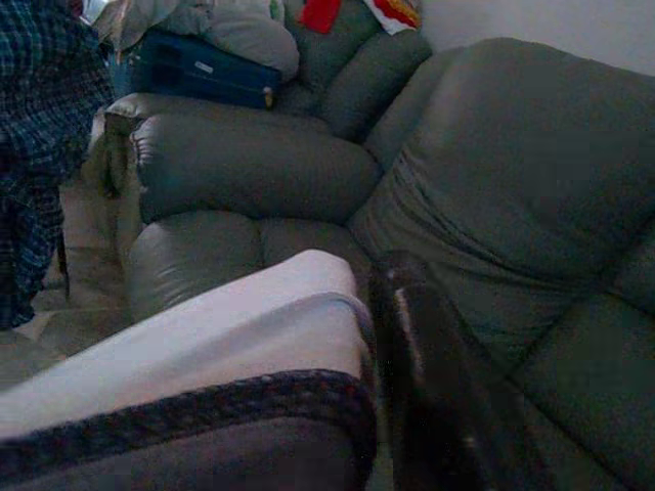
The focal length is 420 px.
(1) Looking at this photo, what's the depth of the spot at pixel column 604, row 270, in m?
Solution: 0.636
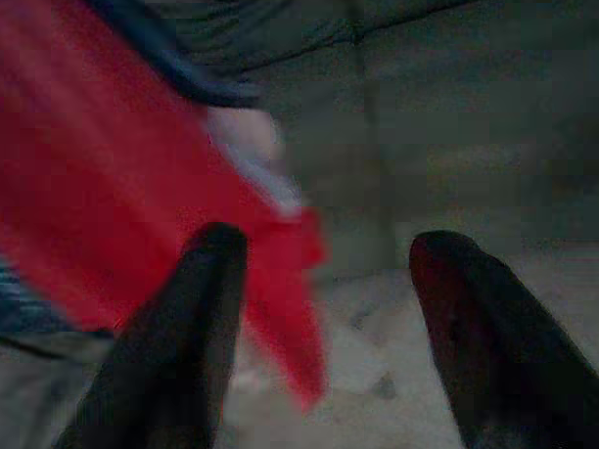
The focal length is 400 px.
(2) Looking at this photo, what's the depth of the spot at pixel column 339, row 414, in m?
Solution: 0.709
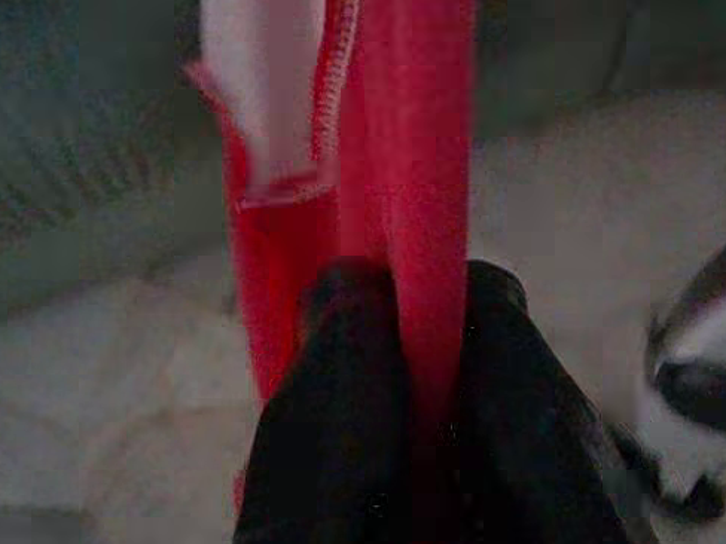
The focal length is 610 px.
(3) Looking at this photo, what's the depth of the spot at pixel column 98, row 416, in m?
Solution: 0.761
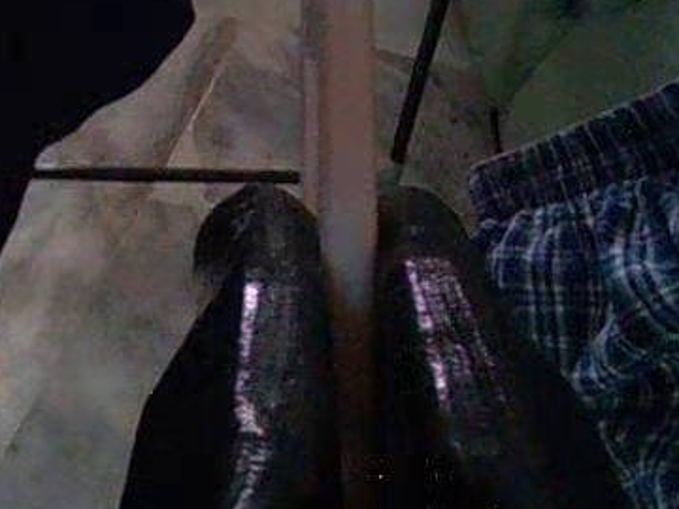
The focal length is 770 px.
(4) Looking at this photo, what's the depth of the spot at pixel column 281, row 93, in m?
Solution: 0.898
